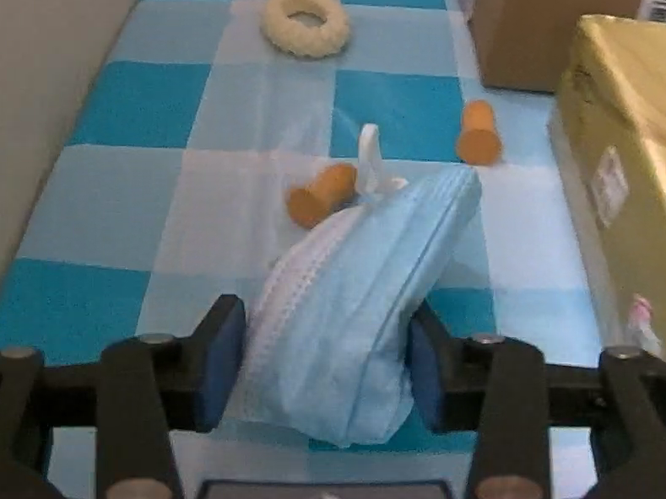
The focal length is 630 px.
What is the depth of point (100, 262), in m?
0.20
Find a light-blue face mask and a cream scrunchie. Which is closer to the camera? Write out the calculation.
Light-blue face mask: pixel (323, 369), depth ≈ 12.9 cm
Cream scrunchie: pixel (295, 38), depth ≈ 27.8 cm
Depths: 12.9 < 27.8
Answer: light-blue face mask
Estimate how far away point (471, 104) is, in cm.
24.6
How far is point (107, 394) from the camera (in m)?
0.08
